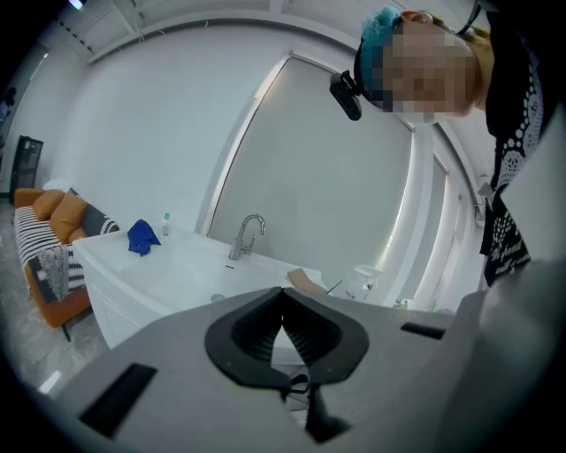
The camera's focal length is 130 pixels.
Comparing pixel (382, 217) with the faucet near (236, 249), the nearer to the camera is the faucet near (236, 249).
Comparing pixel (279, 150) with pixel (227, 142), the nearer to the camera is pixel (227, 142).
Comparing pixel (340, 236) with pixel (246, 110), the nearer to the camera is pixel (246, 110).
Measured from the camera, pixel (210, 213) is 32.5 in away.
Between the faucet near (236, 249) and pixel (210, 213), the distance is 14.4 in.
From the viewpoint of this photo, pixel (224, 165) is 30.4 in away.
